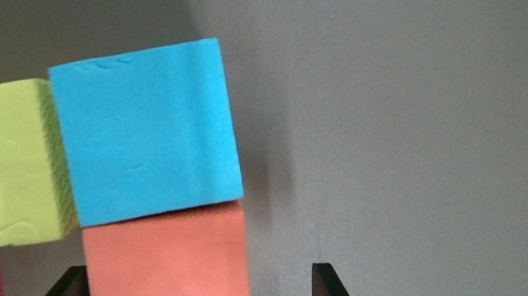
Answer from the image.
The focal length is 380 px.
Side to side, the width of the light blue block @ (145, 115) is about 6 cm.
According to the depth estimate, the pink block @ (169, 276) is 14 cm from the camera.
